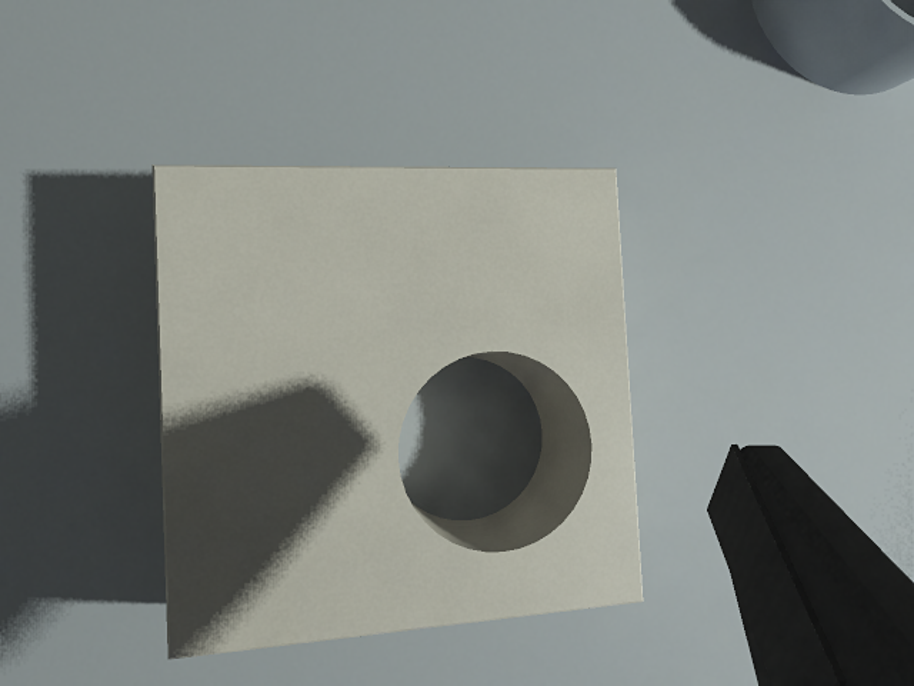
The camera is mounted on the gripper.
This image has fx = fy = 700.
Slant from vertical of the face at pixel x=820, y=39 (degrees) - 1°
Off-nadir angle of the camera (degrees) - 12°
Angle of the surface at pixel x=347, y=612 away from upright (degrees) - 90°
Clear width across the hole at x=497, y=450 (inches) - 1.5 inches
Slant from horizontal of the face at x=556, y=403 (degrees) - 90°
